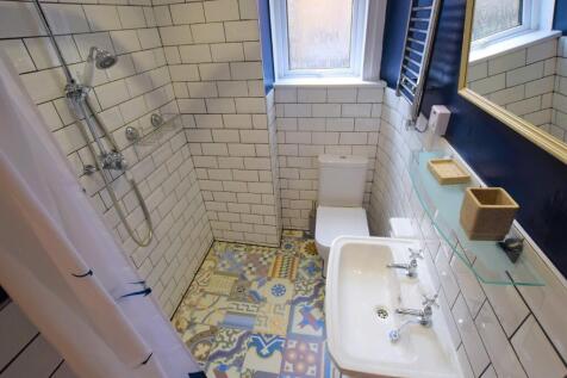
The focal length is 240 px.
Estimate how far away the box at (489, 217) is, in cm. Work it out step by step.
Opposite edges: (460, 208), (519, 208)
Physical span ≈ 15.2 cm
Span in the image = 519 - 460 = 59 px
Depth = focal length * physical span / span in the image = 240 * 15.2 / 59 = 61.8 cm
